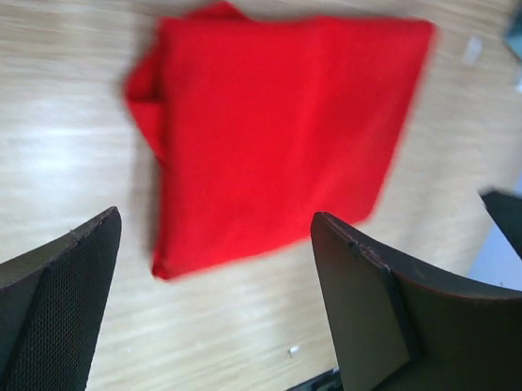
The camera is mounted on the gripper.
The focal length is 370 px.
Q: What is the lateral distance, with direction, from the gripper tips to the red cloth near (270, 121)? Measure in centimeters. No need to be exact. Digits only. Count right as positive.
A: 4
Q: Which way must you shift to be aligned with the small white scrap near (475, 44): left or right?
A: right
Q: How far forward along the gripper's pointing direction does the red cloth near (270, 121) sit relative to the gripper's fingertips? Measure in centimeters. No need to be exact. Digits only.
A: 13
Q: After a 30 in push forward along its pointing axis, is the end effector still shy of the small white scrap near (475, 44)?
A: no
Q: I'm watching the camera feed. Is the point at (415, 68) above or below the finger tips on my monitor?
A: above
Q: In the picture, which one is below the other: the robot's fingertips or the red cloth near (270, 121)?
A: the robot's fingertips
